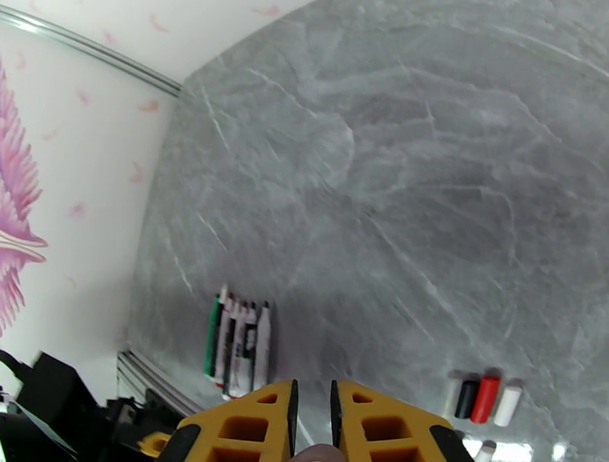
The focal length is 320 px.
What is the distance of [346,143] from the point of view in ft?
1.17

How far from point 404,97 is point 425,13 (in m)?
0.15

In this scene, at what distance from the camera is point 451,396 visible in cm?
21.9

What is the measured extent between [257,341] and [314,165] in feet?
0.71

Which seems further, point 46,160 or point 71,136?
point 71,136

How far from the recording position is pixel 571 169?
19.8 centimetres

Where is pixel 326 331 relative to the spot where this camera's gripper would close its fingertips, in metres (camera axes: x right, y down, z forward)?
(0.012, 0.052, 0.226)

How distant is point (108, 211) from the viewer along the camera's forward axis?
0.66 m

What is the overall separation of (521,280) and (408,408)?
0.20 meters

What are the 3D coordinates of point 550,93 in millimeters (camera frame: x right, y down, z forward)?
(226, -132, 214)

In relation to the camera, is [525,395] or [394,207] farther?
[394,207]

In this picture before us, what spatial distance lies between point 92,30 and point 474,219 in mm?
874

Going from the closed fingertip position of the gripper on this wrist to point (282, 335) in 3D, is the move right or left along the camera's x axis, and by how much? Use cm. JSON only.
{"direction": "left", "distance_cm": 3.6}

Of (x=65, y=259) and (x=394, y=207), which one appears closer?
(x=394, y=207)

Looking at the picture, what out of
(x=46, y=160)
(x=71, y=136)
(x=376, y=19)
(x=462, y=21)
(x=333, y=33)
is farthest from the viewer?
(x=71, y=136)

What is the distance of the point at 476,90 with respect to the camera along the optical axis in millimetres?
267

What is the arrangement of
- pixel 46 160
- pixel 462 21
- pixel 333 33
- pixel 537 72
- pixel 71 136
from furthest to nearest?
pixel 71 136
pixel 46 160
pixel 333 33
pixel 462 21
pixel 537 72

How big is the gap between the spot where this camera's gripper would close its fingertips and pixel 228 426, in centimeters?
3.4

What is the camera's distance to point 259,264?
0.40 meters

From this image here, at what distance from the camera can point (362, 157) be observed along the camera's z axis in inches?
13.26

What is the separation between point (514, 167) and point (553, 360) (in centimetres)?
16.7

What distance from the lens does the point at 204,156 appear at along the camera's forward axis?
55.3 centimetres

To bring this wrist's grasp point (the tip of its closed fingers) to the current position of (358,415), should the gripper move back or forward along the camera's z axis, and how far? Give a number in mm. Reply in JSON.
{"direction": "back", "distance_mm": 23}

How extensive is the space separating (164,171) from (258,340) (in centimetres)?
48.6

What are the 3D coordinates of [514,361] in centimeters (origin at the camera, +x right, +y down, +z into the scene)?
(16.0, 10.2, 19.9)

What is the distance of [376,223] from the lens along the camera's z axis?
0.31 meters

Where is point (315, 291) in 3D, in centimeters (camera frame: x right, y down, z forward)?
(0.3, 6.2, 33.6)
